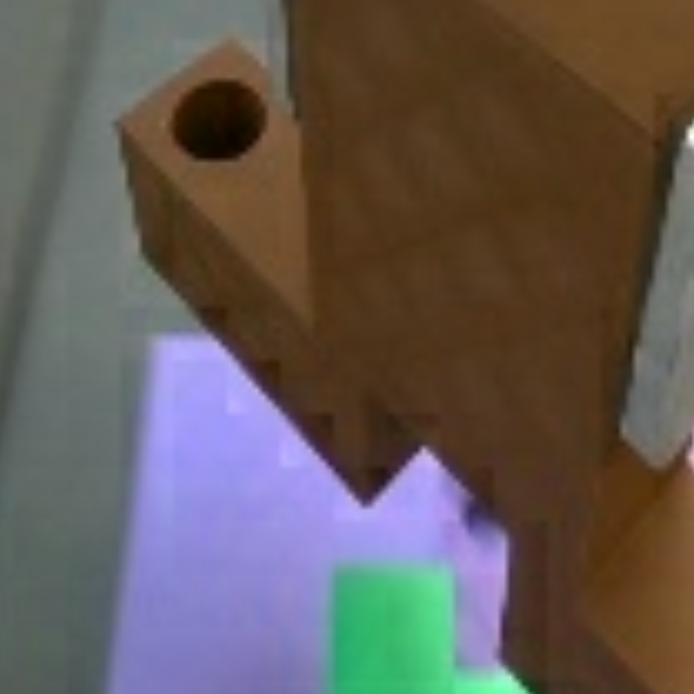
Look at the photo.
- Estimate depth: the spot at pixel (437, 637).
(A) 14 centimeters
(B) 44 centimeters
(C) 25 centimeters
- C
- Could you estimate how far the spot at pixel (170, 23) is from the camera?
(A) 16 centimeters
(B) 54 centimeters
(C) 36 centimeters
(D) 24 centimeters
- B
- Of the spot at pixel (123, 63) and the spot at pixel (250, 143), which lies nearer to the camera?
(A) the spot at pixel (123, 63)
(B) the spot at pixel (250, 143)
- B
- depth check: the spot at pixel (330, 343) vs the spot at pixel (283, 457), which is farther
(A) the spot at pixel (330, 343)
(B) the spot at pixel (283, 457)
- B
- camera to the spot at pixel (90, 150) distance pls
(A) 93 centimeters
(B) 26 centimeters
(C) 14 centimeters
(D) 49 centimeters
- D
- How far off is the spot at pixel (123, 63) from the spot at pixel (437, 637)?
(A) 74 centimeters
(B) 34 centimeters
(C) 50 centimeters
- B
